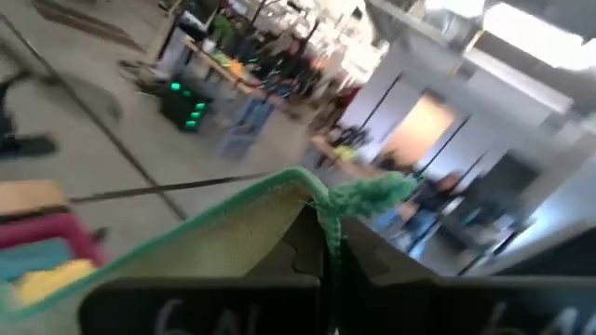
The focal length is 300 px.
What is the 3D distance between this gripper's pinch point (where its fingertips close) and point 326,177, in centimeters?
320.4

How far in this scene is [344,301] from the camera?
0.08 meters

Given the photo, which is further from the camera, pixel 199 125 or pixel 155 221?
pixel 199 125

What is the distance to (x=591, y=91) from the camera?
2.89 metres

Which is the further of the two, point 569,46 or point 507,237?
point 507,237

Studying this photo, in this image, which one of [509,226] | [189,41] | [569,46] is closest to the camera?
[569,46]

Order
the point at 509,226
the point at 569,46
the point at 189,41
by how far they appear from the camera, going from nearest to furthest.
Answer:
the point at 569,46, the point at 509,226, the point at 189,41

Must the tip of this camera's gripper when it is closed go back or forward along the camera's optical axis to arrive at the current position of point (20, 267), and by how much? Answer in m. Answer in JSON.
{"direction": "forward", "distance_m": 0.439}

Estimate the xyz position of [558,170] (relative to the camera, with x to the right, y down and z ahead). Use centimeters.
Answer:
(298.0, 5.6, 339.3)

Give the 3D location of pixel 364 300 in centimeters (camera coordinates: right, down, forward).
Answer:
(1.4, 2.8, 6.2)

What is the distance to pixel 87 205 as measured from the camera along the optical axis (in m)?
1.83

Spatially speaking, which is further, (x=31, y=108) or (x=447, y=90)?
(x=447, y=90)

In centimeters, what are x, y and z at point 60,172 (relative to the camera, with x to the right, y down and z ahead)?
(-149.6, 4.3, 190.0)

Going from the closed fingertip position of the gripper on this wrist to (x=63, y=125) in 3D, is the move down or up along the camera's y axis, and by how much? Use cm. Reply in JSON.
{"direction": "up", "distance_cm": 32.8}

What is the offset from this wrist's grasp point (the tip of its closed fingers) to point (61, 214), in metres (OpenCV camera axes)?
(-0.552, 0.094, 0.584)

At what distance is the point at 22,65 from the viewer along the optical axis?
2.57 meters

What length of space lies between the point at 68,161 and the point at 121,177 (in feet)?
1.11

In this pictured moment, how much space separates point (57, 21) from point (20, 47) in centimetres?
110.0

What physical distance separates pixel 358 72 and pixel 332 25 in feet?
2.18

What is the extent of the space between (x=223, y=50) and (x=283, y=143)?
1.67m

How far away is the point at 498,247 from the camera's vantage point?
2765mm

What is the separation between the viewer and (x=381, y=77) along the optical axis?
12.247ft

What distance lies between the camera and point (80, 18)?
3.94 m

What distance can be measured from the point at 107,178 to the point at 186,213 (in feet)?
1.97

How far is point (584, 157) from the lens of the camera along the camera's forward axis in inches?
130.90

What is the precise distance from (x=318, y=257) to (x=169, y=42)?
4120 millimetres

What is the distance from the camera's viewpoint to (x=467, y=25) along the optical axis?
3145 mm
